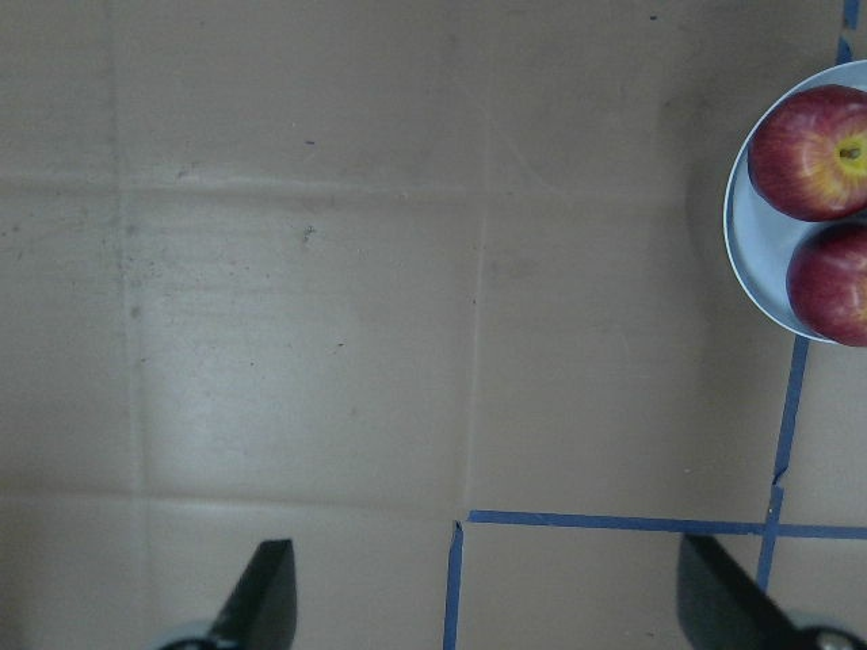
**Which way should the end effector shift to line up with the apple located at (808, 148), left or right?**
right

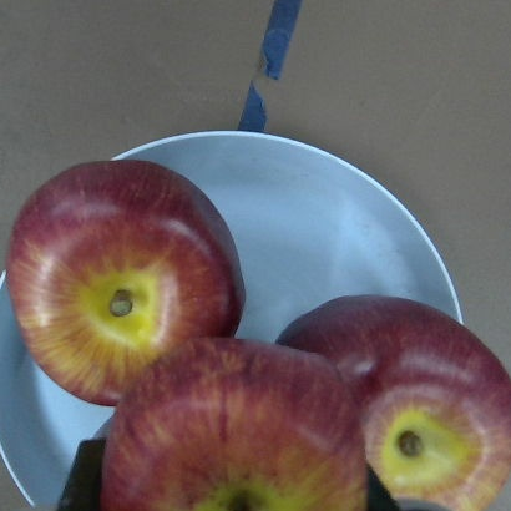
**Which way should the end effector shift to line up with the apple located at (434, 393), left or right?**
right

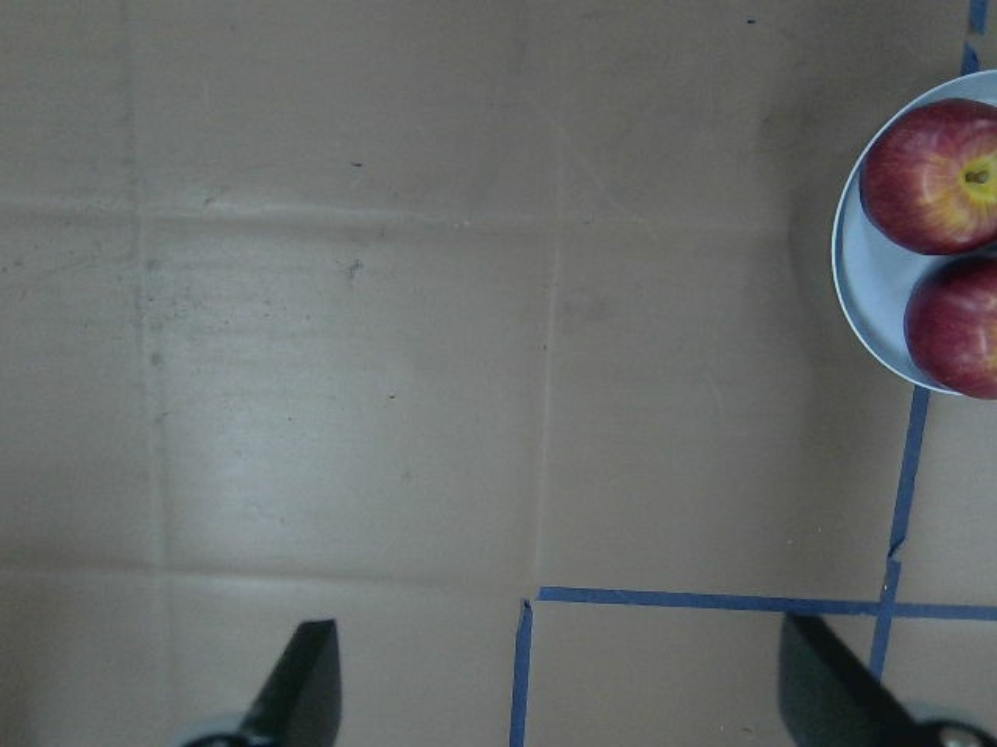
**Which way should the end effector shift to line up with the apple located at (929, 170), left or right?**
right

